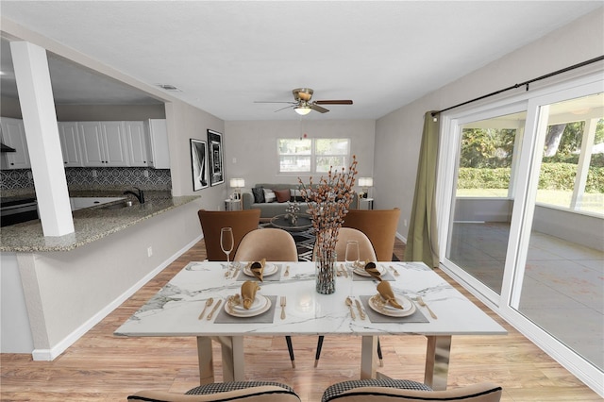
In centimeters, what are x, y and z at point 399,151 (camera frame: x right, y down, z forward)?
(178, -90, 479)

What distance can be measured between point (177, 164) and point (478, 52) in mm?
3741

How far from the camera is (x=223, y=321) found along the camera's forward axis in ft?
3.65

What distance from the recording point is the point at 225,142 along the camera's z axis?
6.44 meters

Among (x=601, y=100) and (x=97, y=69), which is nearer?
(x=601, y=100)

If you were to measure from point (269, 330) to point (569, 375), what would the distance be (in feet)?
7.08

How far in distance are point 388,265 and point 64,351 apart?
98.4 inches

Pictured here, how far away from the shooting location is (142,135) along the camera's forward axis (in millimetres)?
4168

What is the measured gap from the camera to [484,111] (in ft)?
8.74

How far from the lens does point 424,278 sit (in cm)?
153

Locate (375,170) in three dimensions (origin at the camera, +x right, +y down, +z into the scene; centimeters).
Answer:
(178, -75, 641)

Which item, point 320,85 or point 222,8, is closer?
point 222,8

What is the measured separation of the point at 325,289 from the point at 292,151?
5504mm

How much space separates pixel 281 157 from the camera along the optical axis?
6586mm

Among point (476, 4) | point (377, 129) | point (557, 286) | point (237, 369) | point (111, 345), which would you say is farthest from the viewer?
point (377, 129)

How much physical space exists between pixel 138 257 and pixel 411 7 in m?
3.35

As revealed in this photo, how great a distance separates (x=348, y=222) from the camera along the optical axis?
2801 millimetres

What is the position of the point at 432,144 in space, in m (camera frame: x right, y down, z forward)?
(1.63, -0.70, 3.29)

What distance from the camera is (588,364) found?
1.71 meters

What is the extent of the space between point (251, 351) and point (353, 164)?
1696 millimetres

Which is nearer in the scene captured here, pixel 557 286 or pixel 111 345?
pixel 111 345

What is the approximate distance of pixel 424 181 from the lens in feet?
11.1

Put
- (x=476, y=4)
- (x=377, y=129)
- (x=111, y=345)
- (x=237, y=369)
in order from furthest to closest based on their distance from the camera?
(x=377, y=129) > (x=111, y=345) > (x=476, y=4) > (x=237, y=369)
